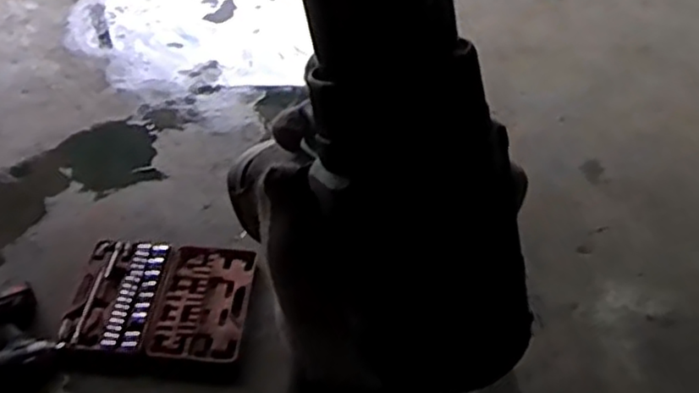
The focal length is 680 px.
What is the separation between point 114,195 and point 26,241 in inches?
11.68

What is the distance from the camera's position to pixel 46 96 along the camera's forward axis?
260.4cm

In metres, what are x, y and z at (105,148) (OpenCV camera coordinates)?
(-0.856, -0.168, 2.376)

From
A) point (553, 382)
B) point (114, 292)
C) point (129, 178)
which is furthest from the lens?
point (129, 178)

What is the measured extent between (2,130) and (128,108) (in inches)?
17.55

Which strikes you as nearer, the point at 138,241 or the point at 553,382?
the point at 553,382

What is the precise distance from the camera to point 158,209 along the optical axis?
2.119 metres

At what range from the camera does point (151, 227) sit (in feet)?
6.803

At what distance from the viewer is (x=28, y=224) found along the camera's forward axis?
212.1 cm

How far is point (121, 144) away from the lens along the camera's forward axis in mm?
2385

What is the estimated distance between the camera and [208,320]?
1.862 m

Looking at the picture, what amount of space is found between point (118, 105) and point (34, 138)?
1.041 feet

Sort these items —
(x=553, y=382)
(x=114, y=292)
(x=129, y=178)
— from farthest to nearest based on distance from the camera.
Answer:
(x=129, y=178) → (x=114, y=292) → (x=553, y=382)

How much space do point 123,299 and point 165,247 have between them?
194mm

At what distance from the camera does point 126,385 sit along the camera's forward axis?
1.778 metres

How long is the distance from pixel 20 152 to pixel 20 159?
1.31 inches

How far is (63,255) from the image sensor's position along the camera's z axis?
2.011 m

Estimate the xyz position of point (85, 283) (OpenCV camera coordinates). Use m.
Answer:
(-0.756, 0.249, 1.943)

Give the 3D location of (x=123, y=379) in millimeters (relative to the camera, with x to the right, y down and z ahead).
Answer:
(-594, 483, 1786)

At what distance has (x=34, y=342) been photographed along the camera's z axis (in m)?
1.778

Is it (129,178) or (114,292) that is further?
(129,178)

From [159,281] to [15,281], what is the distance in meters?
0.414
